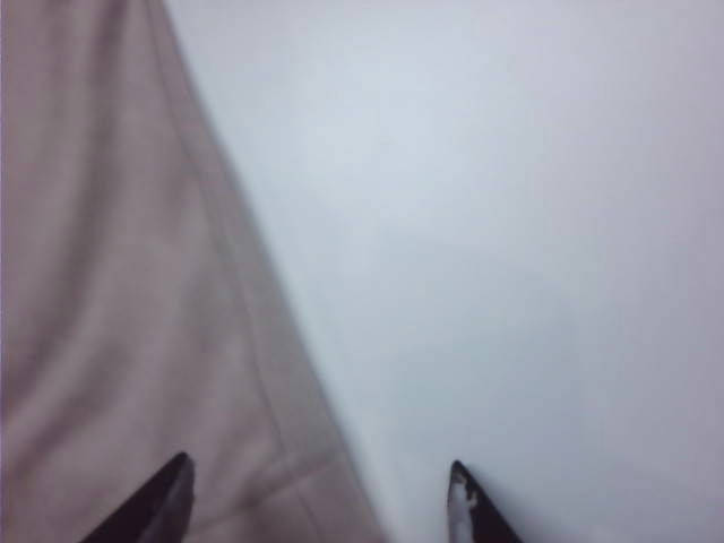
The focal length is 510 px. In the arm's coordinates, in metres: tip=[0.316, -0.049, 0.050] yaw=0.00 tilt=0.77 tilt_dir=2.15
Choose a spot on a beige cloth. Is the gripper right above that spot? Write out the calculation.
Beige cloth: pixel (152, 345)
Where the gripper would land: (377, 443)
Error right in the image ≈ -0.072 m
Error up in the image ≈ 0.018 m
Image right, in the arm's axes = (cos(yaw), sin(yaw)) = (cos(0.00), sin(0.00)) = (1.000, 0.000)
Image up, in the arm's axes = (-sin(yaw), cos(yaw)) = (0.000, 1.000)
Move = error right * image right + error up * image up = -0.072 * (1.000, 0.000) + 0.018 * (0.000, 1.000) = (-0.072, 0.018) m
New position = tip + move = (0.316, -0.049) + (-0.072, 0.018) = (0.244, -0.031) m
Length of the move = sqrt((-0.072)^2 + 0.018^2) = 0.074 m
Lined up (within 0.02 m)? 0.074 >= 0.02, so no
